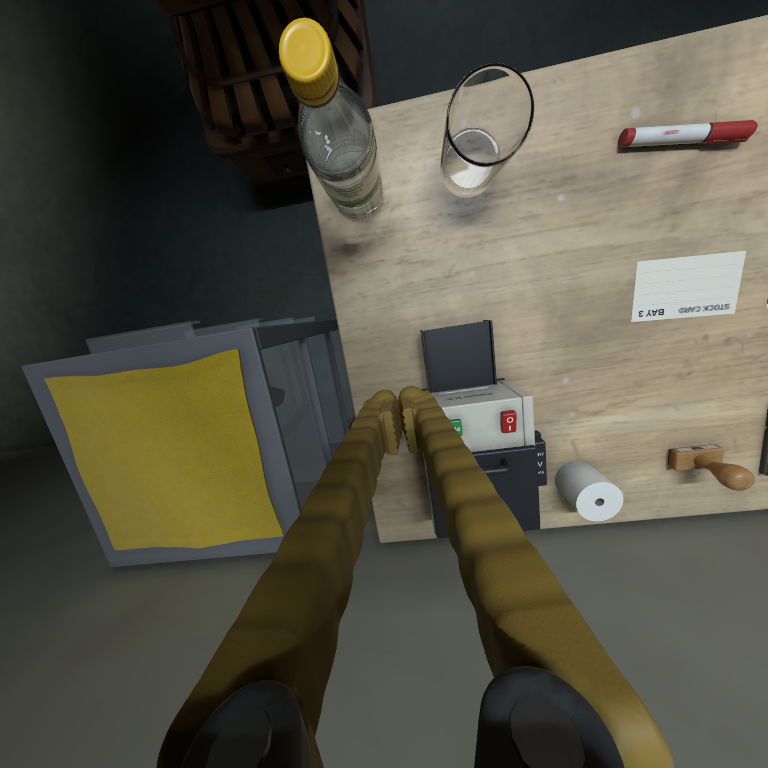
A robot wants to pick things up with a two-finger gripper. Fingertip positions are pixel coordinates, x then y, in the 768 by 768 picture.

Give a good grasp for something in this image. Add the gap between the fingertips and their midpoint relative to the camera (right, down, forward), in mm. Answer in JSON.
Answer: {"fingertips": [[562, 506], [609, 470]], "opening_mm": 81, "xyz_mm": [291, 151, 422]}

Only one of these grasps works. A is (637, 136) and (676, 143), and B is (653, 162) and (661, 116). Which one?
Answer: B

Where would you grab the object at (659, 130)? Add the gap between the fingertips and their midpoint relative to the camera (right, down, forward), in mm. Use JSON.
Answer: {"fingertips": [[676, 156], [683, 120]], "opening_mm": 36, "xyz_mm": [342, -284, 338]}

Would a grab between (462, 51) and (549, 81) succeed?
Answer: No

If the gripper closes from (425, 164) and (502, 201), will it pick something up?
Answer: No

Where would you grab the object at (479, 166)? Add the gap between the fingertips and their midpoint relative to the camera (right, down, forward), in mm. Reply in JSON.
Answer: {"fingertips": [[435, 147], [501, 180]], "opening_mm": 90, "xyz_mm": [103, -269, 357]}

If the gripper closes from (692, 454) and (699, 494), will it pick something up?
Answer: No

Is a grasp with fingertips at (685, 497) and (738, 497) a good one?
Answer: No

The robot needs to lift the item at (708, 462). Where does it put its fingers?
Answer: [[714, 491], [731, 446]]

